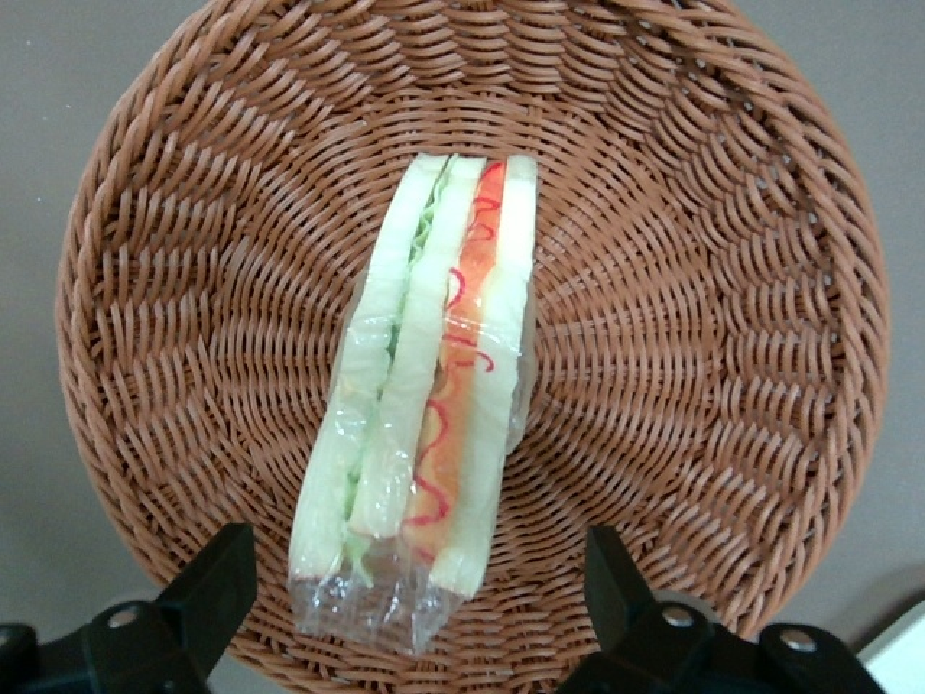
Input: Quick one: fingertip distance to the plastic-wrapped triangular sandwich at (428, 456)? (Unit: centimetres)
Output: Distance is 3.7 centimetres.
